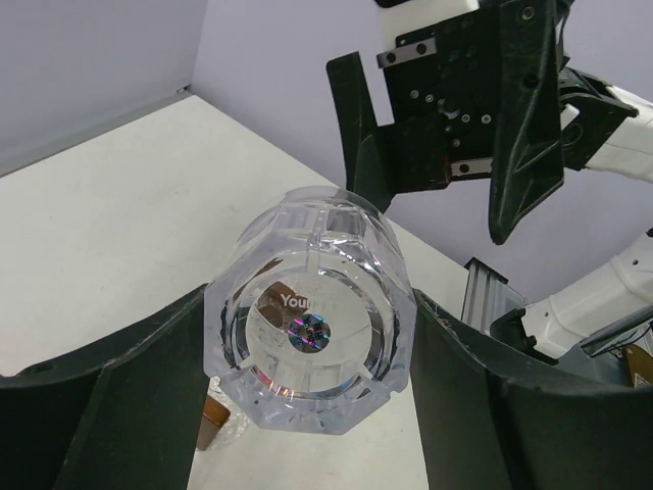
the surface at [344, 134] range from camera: 25.5 cm
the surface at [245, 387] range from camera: 12.1 cm
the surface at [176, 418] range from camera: 10.0 cm
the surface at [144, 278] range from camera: 52.9 cm
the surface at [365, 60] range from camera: 72.9 cm
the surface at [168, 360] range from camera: 9.6 cm
